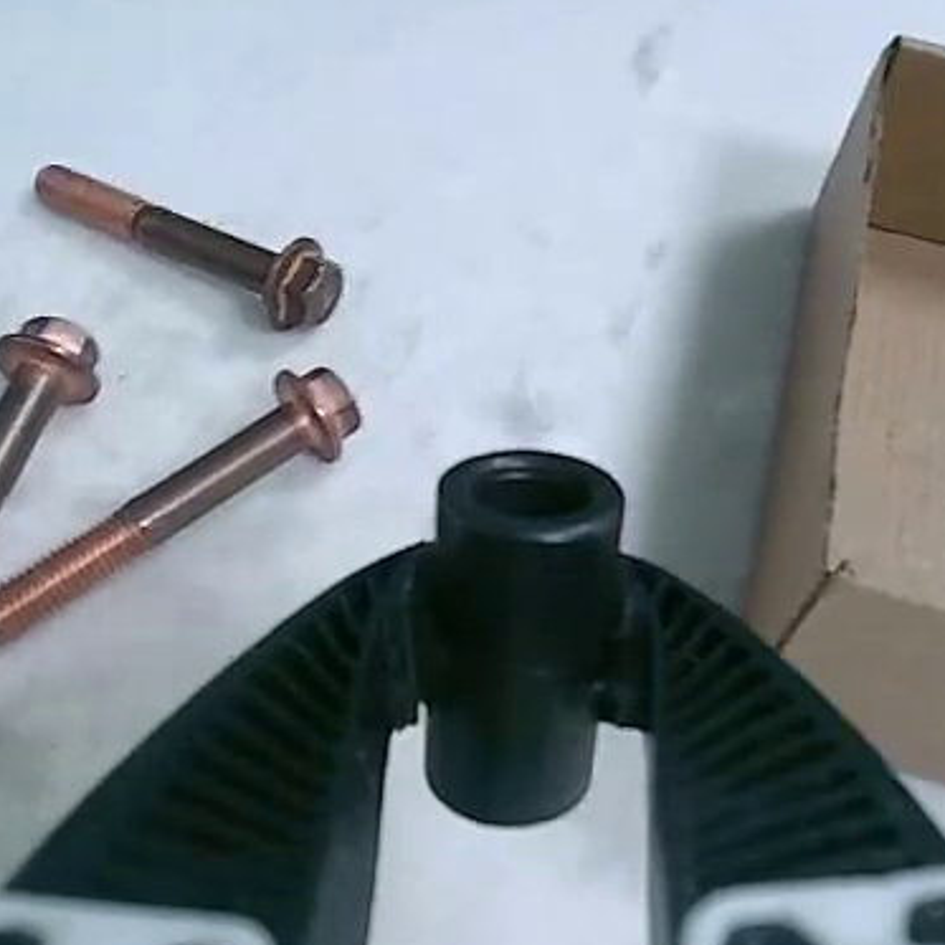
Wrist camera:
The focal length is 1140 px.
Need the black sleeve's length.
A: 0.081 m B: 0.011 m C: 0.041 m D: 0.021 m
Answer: C
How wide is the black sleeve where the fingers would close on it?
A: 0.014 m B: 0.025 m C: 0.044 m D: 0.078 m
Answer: B
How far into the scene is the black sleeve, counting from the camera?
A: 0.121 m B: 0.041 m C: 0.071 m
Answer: A
